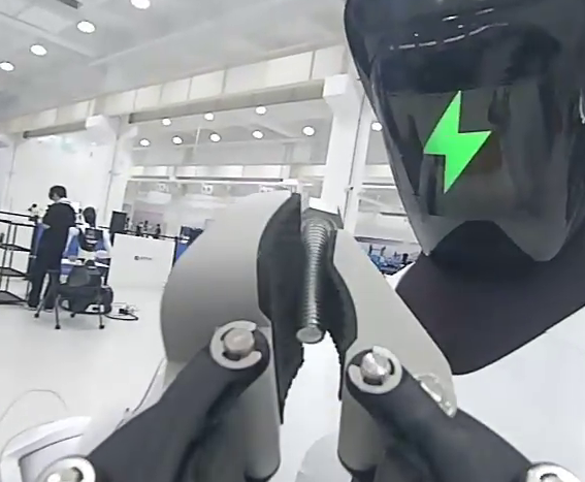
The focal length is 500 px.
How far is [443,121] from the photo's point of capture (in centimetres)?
29.7

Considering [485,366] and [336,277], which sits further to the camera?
[485,366]

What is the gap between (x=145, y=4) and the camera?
6.722 metres

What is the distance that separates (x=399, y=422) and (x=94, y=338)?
5366 mm

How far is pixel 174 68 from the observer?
802.6 centimetres

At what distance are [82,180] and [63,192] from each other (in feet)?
5.834

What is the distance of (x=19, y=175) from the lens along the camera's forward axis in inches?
291.12

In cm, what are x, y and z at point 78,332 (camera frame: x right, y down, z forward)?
(-215.6, 92.7, 500.1)

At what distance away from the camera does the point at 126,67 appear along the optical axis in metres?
8.018

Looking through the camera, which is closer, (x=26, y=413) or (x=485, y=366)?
(x=485, y=366)

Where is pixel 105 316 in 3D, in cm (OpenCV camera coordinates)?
(-219.3, 88.5, 582.7)

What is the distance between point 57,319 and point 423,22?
214.87 inches

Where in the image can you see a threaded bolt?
(309,284)

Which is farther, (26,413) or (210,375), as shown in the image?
(26,413)

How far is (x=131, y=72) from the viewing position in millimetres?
8098

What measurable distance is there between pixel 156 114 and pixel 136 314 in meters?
3.424

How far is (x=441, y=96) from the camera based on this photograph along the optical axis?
291 millimetres

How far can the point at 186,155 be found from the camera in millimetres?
8154
